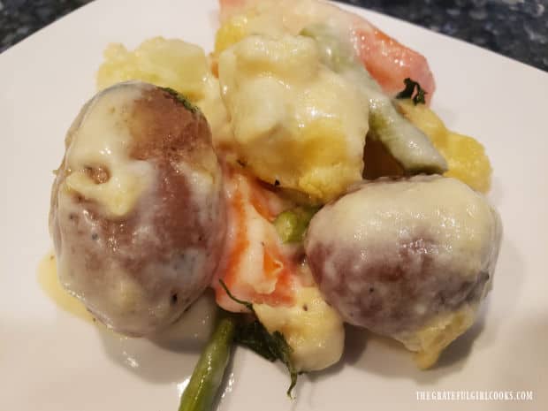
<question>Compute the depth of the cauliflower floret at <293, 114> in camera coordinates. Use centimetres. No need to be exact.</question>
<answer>21 centimetres or so.</answer>
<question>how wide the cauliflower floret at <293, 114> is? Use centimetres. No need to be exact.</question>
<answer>3 centimetres wide.</answer>
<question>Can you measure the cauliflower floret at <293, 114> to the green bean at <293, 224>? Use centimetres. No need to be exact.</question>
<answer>It's about 3 centimetres.</answer>
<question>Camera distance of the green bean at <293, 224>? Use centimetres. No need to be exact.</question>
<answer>Roughly 22 centimetres.</answer>
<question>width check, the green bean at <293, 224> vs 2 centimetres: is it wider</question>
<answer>no</answer>
